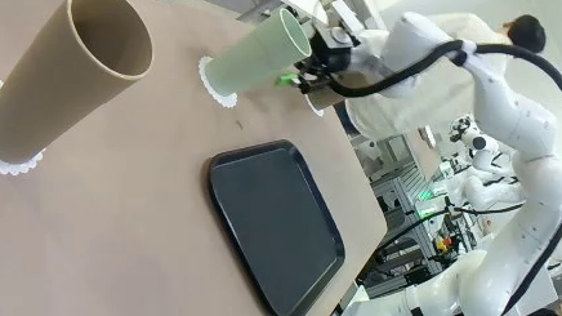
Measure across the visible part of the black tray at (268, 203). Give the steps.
Actual size ≈ 26.3 cm
Edges: (243, 150), (315, 300)
Apparent size = √((315 − 243)² + (300 − 150)²) = 166 px
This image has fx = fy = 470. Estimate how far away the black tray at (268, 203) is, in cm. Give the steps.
Distance from the camera = focal length × actual size ÷ apparent size = 470 × 26.3 ÷ 166 = 74.5 cm
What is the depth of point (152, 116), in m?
0.54
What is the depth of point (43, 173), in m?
0.36
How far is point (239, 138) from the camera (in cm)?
72.7
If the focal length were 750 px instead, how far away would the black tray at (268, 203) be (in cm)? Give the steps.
Distance from the camera = focal length × actual size ÷ apparent size = 750 × 26.3 ÷ 166 = 118.8 cm
